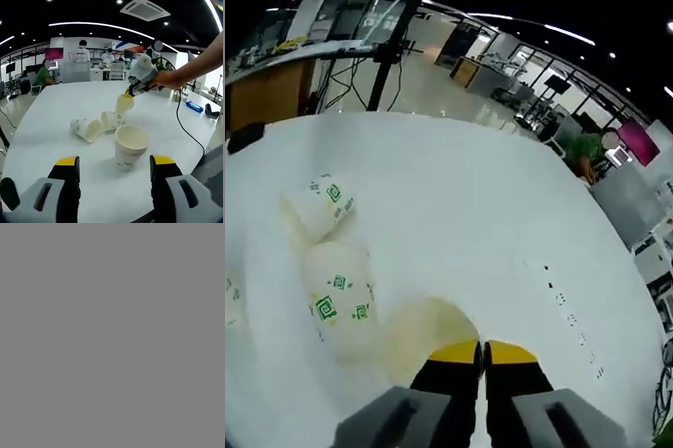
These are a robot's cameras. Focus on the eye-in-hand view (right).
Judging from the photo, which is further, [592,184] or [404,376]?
[592,184]

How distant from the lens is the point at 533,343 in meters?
0.222

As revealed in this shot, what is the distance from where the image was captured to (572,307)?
0.289 m

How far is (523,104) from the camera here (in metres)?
4.130

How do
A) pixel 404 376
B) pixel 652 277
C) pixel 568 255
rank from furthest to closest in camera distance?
pixel 652 277 > pixel 568 255 > pixel 404 376

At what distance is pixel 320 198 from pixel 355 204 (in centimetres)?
8.5

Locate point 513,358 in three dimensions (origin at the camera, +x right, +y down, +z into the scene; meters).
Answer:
(0.029, 0.065, 0.079)

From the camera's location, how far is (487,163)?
0.464 meters

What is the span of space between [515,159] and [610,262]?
0.424m

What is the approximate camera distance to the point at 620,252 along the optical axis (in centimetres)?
53.6

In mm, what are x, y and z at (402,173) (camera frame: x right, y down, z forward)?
(-78, -85, 329)

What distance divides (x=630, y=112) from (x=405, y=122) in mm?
5132

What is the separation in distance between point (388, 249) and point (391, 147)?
217 mm

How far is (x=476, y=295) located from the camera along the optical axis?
0.243 m

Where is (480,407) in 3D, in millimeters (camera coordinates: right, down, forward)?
(24, 195, 151)

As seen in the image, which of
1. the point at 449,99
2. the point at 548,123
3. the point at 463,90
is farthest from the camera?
the point at 463,90

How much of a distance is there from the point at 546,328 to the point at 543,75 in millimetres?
5727

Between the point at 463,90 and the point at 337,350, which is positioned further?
the point at 463,90

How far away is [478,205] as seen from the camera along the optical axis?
13.80 inches

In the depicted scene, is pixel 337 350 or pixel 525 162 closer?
pixel 337 350

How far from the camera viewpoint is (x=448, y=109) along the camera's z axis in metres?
2.588

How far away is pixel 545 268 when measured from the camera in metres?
0.322

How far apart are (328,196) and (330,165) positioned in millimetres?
137
